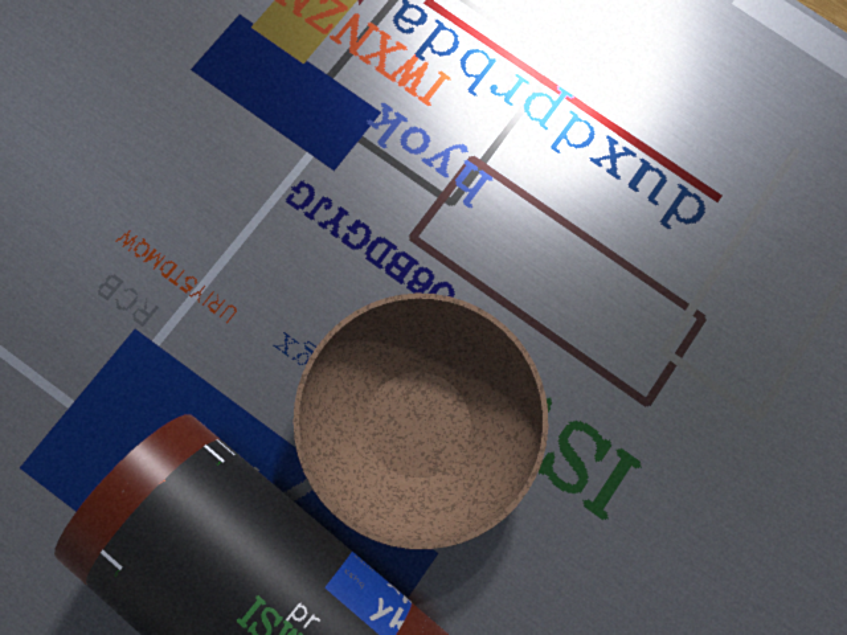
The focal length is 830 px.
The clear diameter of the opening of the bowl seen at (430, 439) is 10 cm.
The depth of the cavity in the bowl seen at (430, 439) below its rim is 3 cm.
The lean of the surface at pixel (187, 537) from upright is 80 degrees.
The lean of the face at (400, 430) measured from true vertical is 90 degrees.
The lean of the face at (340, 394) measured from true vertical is 48 degrees.
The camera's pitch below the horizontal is 77 degrees.
